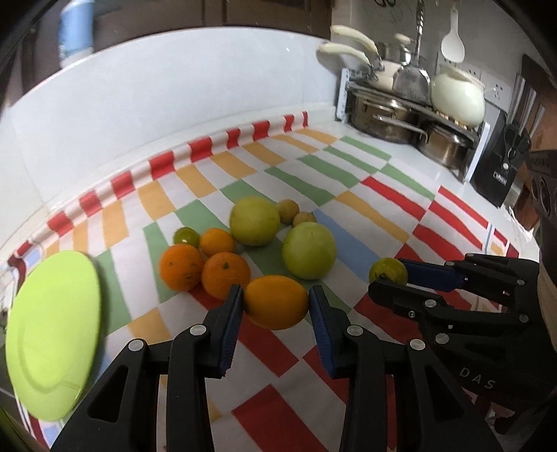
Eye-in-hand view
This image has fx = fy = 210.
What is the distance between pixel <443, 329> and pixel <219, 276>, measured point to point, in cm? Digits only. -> 14.9
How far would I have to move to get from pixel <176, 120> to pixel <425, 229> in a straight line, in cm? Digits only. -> 41.9
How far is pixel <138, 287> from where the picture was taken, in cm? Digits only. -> 17.6
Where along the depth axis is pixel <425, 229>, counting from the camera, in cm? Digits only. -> 23.8
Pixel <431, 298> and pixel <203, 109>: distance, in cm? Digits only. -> 40.5
